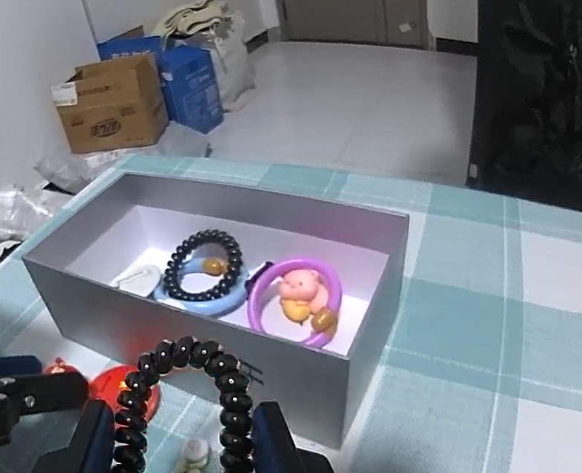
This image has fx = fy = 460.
Figure out the depth difference between the point at [427, 37] and the closer point at [491, 307]
(in inches)
=> roughly 79.1 in
Figure out the depth difference between the point at [242, 282] and the closer point at [152, 432]
(in inches)
=> roughly 2.6 in
Figure out the depth difference between the point at [398, 96] and the closer point at [150, 61]
(in inches)
=> roughly 20.6 in
How far from the point at [491, 307] is the point at [242, 282] (inches)?
=> roughly 5.9 in
what is distance between the point at [150, 61] and the point at [275, 391]
(in inches)
=> roughly 48.0 in
